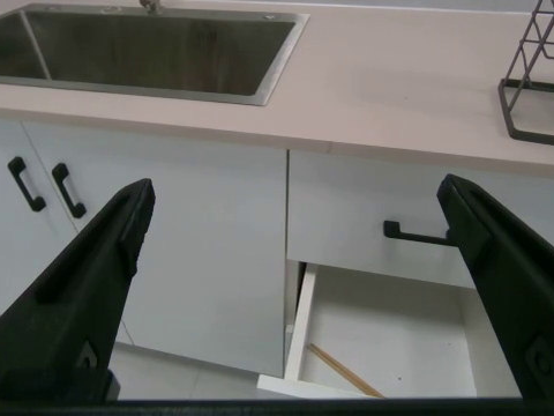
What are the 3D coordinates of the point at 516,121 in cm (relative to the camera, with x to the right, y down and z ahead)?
(29.6, -10.6, 47.0)

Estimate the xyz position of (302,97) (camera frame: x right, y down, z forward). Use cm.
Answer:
(3.5, -15.2, 52.5)

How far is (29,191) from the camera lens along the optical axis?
0.62 metres

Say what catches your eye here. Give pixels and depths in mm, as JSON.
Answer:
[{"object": "open drawer", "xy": [302, 329], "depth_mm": 568}, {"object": "chopstick", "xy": [341, 370], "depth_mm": 659}]

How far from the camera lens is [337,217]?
0.54 meters

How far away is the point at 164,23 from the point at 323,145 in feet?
1.99

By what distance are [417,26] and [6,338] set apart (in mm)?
886

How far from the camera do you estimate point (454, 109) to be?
50.1 centimetres

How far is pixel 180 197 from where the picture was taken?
567mm

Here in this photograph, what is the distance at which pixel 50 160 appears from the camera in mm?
573

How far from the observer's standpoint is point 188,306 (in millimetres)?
771

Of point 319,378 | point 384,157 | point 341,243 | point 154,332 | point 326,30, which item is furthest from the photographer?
point 154,332

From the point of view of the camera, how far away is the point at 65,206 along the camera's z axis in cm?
63.8

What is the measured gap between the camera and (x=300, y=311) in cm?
59.0

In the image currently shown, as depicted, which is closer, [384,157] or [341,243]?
[384,157]

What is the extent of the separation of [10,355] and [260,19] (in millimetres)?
858

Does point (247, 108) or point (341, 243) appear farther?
point (341, 243)

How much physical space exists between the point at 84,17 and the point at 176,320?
726 millimetres
